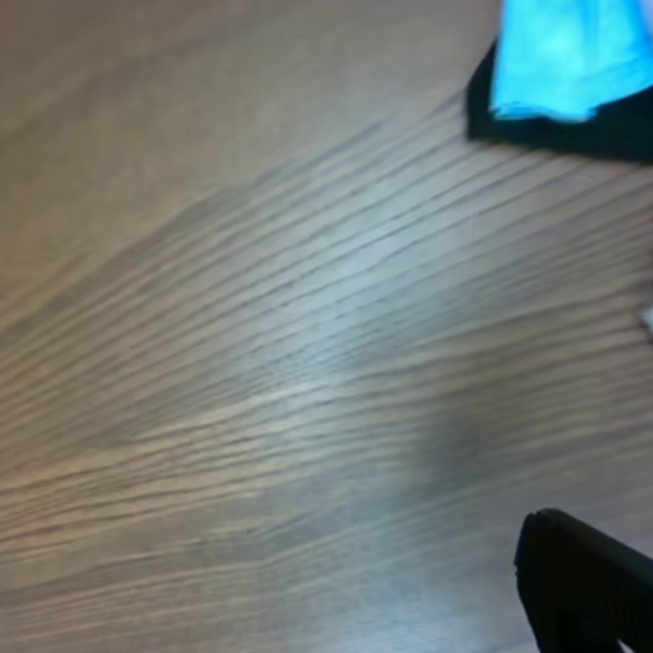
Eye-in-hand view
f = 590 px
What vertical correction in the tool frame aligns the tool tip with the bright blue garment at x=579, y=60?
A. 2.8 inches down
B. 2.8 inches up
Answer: B. 2.8 inches up
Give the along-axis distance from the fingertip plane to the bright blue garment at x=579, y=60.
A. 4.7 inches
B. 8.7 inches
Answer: B. 8.7 inches
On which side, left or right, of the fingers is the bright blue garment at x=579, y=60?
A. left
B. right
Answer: B. right
